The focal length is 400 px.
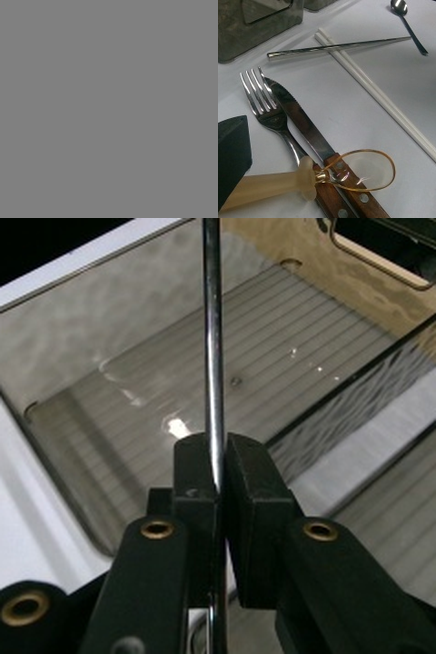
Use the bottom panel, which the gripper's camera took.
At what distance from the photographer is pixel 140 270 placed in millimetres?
250

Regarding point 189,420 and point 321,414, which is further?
point 189,420

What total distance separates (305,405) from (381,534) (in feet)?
0.29

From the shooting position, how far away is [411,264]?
0.27m

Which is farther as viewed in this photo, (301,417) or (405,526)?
(405,526)

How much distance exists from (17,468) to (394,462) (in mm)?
229

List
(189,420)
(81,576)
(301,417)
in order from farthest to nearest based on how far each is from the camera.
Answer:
(189,420) → (81,576) → (301,417)

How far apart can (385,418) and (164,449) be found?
140mm

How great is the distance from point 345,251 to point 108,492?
24.3 centimetres

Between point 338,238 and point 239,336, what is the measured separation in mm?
103

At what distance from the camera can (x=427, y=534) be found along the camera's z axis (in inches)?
8.76

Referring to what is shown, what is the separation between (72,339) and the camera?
0.816 feet

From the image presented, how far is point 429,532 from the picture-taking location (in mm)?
223

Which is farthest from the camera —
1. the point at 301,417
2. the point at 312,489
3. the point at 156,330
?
the point at 156,330

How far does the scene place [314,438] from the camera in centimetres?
20.3

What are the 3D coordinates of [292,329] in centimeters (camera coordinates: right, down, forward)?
(5.4, -7.9, 30.0)

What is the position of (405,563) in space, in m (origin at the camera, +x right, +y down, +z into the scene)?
(0.095, 0.065, 0.214)

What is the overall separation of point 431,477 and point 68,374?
0.770 feet

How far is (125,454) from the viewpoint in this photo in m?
0.24

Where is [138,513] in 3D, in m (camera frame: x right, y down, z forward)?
(-0.046, 0.044, 0.223)

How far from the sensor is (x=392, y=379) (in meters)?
0.23

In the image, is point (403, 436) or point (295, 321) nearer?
point (403, 436)

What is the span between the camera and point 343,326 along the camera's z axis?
0.30 m
